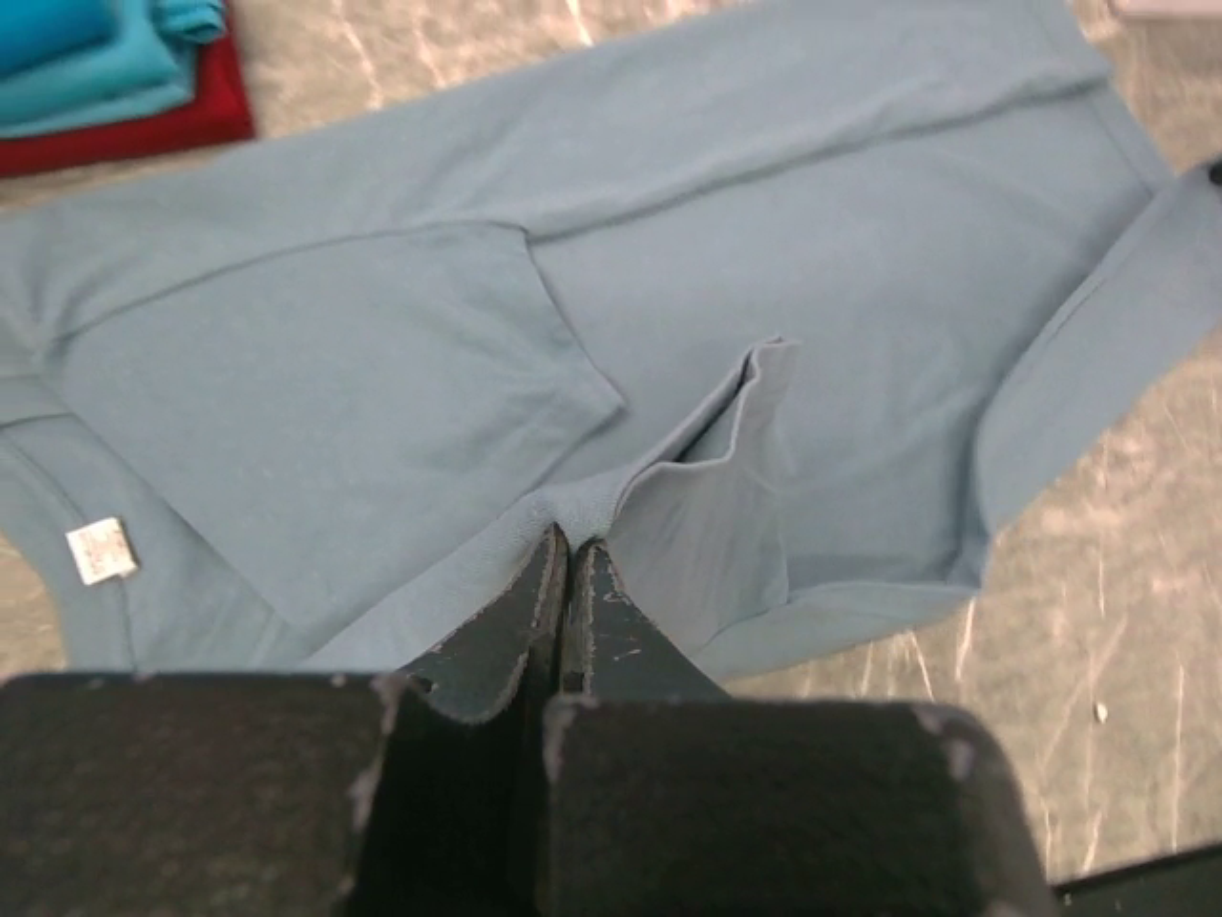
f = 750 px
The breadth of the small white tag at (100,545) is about 2.2 centimeters.
